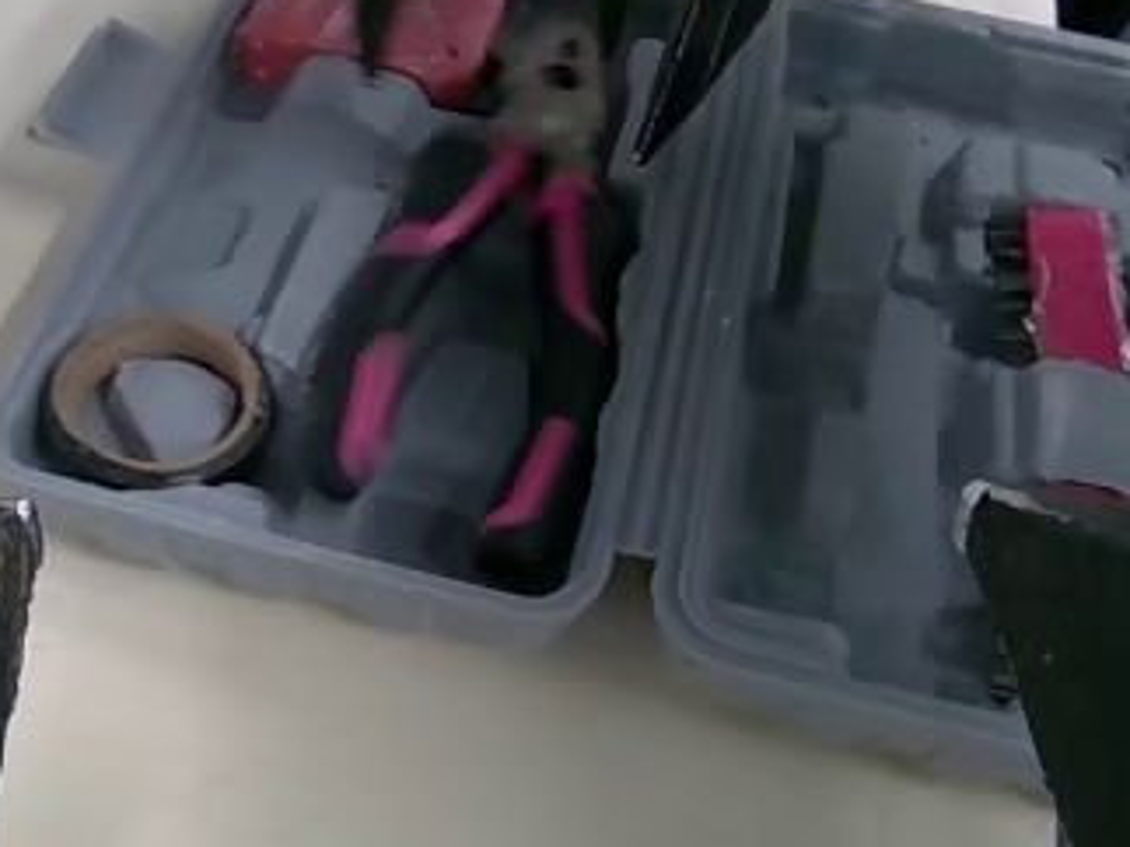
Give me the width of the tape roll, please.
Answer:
Roughly 4.3 cm.
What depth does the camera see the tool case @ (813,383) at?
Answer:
Roughly 27.2 cm.
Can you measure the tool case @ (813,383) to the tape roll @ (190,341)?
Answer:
Roughly 12.3 cm.
